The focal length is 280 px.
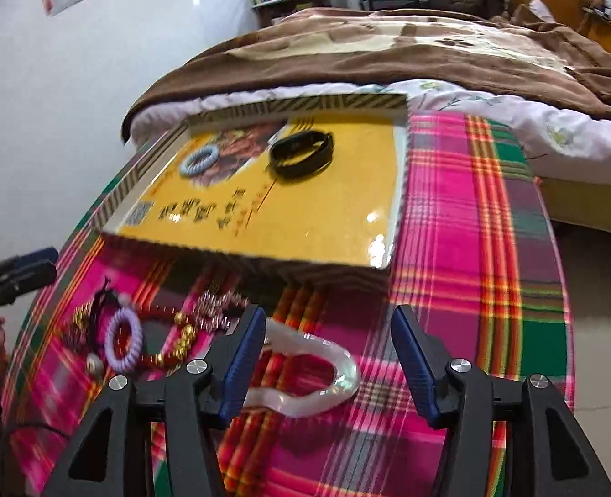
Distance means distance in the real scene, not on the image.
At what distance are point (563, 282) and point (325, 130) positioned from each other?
0.925 ft

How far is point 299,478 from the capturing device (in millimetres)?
114

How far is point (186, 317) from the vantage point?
0.622ft

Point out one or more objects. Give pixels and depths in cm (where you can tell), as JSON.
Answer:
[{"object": "pale blue spiral bracelet", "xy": [199, 161]}, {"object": "translucent white bangle", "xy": [315, 375]}, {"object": "yellow printed box tray", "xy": [397, 190], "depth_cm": 22.0}, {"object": "black band", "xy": [301, 151]}, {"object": "purple spiral ring", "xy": [124, 344]}]

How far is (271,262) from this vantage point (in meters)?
0.169

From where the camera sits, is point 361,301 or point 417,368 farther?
point 361,301

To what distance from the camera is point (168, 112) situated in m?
0.630

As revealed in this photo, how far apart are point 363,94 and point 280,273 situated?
229 millimetres

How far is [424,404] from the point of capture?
6.9 cm

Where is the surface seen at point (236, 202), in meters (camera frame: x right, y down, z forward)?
(-0.064, -0.042, 0.255)

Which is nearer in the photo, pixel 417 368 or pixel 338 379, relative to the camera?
pixel 417 368

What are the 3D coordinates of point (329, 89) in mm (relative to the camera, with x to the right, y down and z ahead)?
(44, -316, 495)

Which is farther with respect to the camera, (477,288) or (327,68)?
(327,68)

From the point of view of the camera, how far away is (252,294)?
195mm

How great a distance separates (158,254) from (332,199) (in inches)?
6.35

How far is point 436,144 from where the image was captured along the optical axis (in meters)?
0.251

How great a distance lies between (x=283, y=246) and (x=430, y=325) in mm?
118

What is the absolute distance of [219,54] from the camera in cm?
71.7
